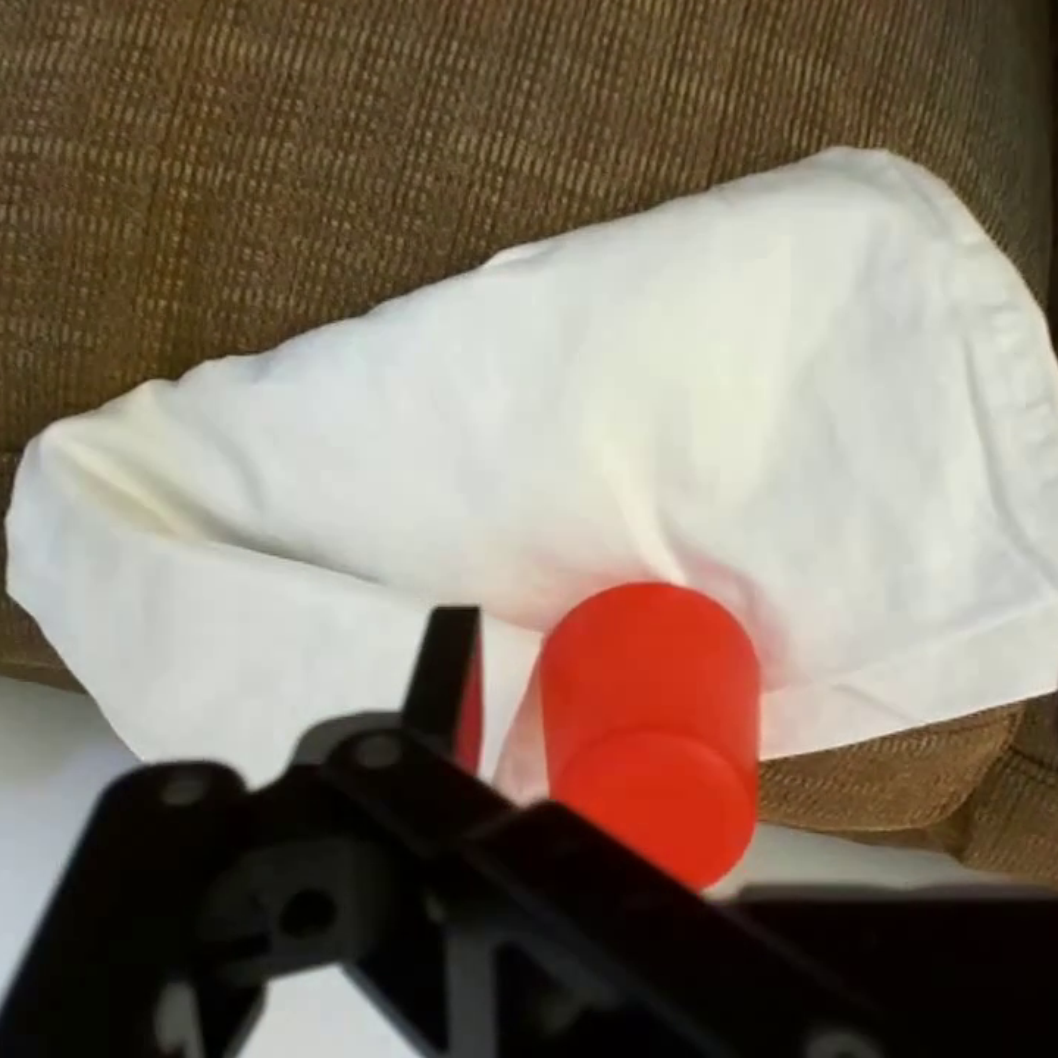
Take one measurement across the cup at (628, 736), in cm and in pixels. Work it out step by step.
Real size ≈ 6.4 cm
Edge pixels: (544, 736), (757, 736)
Size in pixels = 757 - 544 = 213 px
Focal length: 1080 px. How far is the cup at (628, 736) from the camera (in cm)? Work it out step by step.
Depth = focal length · real size / size in pixels = 1080 · 6.4 / 213 = 32.5 cm
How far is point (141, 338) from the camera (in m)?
0.349
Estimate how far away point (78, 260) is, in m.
0.343
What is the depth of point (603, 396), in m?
0.335
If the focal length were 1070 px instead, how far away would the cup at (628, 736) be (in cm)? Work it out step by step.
Depth = focal length · real size / size in pixels = 1070 · 6.4 / 213 = 32.2 cm
